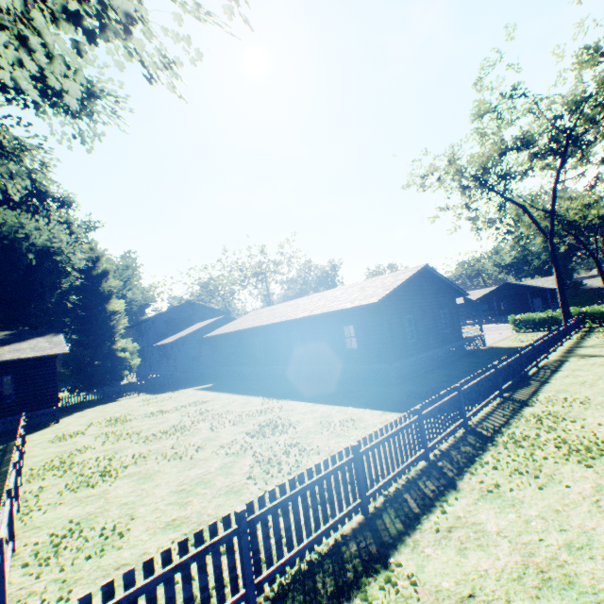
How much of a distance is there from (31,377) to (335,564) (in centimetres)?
2282

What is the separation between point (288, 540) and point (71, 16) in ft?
33.5

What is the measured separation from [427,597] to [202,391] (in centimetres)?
2288

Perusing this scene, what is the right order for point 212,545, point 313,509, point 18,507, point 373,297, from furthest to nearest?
1. point 373,297
2. point 18,507
3. point 313,509
4. point 212,545

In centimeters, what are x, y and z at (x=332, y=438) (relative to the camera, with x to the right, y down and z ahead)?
(100, 443, 980)

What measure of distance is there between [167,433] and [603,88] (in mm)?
33771

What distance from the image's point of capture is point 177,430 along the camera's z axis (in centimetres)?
1349

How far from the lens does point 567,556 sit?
163 inches

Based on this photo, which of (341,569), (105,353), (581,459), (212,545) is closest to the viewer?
(212,545)

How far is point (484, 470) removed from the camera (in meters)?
6.58

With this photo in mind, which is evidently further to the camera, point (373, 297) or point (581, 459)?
point (373, 297)

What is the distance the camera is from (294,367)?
22.3 m

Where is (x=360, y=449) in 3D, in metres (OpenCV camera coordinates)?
(1.14, 2.91, 5.95)

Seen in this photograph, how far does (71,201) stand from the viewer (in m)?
39.2

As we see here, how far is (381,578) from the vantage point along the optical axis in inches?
167

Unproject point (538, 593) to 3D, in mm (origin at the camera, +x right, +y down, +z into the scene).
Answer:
(2885, 3553, 3686)

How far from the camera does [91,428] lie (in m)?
16.5

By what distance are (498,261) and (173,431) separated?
267 feet

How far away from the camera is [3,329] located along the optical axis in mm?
37000

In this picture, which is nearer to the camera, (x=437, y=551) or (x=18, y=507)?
(x=437, y=551)

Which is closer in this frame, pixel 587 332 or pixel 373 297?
pixel 373 297

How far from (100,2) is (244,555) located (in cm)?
1129

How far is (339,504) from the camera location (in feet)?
17.6
